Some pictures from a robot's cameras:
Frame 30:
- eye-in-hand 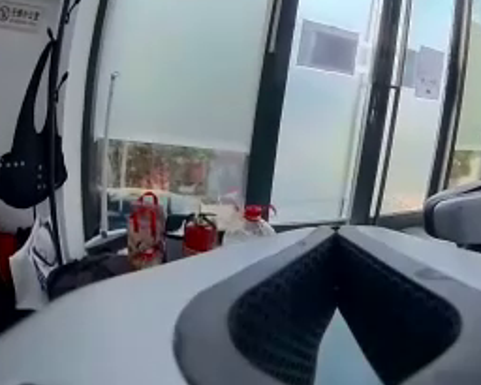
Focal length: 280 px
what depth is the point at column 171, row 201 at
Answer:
2.00 m
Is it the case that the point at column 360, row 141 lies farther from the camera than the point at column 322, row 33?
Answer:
yes
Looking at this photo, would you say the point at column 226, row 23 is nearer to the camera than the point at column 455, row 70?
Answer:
yes
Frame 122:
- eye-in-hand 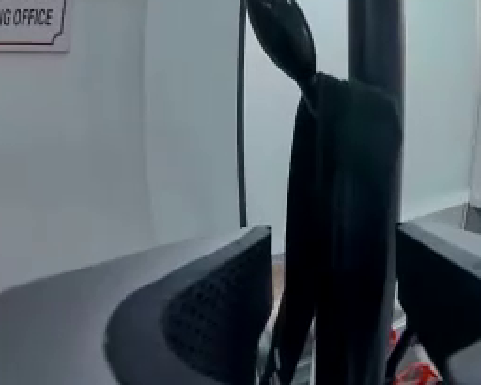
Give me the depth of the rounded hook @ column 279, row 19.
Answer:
0.08 m
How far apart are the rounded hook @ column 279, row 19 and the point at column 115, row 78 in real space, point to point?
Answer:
0.27 m
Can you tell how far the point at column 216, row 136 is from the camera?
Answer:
0.30 m
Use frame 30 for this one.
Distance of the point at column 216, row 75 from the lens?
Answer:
1.60 m
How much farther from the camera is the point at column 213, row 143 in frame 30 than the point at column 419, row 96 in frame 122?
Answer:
1.06 m
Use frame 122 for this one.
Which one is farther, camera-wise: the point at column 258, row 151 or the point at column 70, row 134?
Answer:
the point at column 258, row 151
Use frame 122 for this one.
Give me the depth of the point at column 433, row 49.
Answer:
0.65 m
